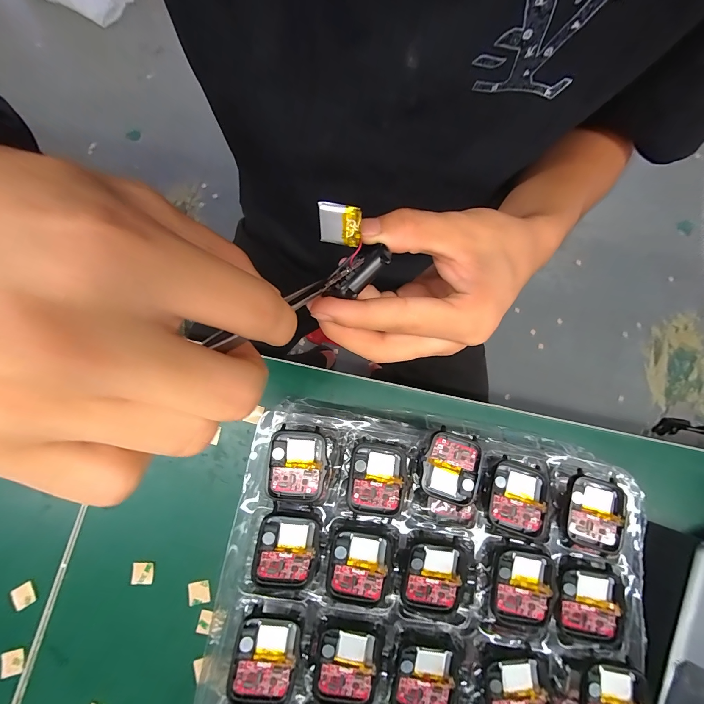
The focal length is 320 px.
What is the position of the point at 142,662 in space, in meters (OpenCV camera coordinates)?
(-0.154, 0.229, 0.233)

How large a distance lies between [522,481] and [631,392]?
1.013 meters

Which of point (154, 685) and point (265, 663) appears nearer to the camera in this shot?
point (265, 663)

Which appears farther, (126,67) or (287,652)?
(126,67)

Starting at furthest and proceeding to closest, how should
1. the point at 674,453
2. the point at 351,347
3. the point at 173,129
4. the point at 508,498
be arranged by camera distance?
the point at 173,129 > the point at 674,453 > the point at 508,498 > the point at 351,347

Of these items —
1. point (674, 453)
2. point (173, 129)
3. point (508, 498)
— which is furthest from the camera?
point (173, 129)

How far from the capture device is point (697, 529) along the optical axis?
25.5cm

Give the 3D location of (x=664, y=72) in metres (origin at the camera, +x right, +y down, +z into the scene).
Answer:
(0.208, -0.187, 0.211)

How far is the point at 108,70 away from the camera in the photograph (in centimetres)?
119.9

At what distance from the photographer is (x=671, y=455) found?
0.879 ft

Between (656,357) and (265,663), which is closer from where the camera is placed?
(265,663)

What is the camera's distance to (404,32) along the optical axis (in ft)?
0.647

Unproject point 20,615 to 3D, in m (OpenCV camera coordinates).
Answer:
(-0.246, 0.196, 0.235)

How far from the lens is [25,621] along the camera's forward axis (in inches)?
9.24

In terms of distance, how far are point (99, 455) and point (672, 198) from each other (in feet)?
5.106

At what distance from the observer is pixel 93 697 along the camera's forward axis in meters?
0.228

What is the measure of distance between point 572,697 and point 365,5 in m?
0.441

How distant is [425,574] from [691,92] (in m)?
0.372

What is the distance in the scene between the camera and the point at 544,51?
0.643ft

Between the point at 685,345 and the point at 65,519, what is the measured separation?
1426 millimetres

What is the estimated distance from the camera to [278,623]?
192 millimetres

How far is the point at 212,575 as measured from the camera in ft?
0.802

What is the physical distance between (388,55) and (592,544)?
347 millimetres
